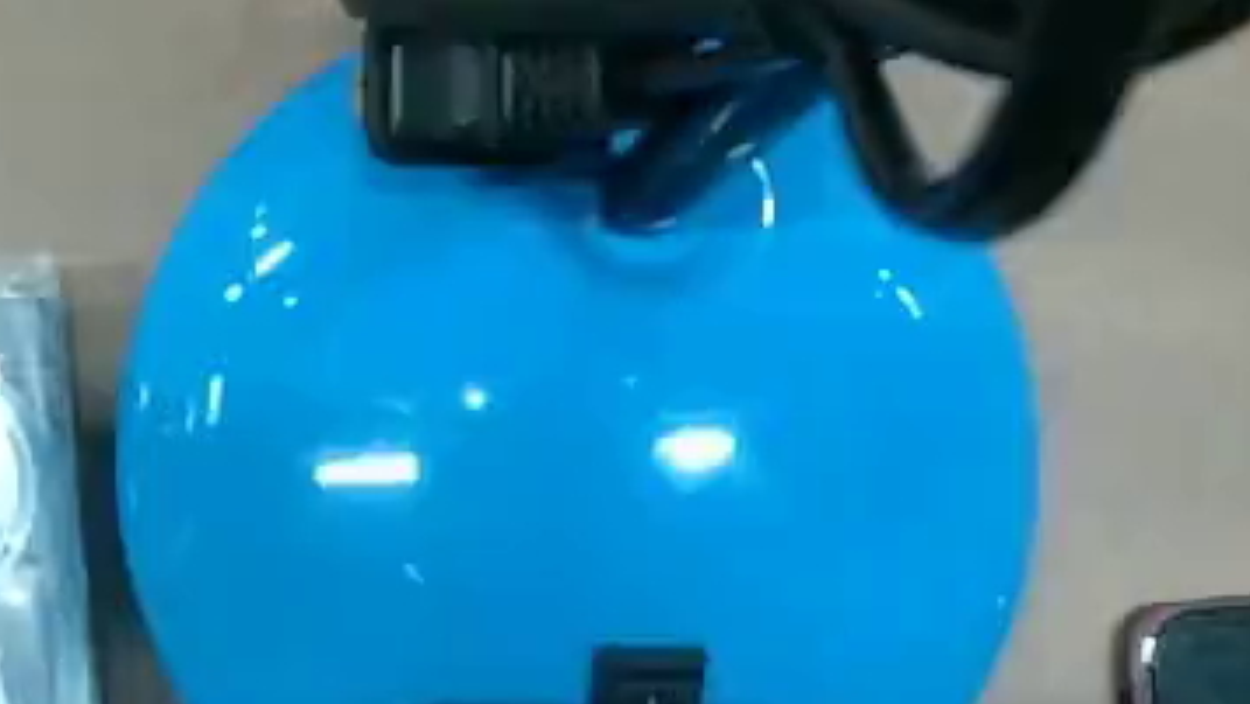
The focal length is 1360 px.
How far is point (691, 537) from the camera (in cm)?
20.2
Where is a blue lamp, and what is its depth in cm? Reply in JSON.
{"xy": [554, 460], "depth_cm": 19.8}
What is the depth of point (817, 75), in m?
0.128
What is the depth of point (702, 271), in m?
0.203
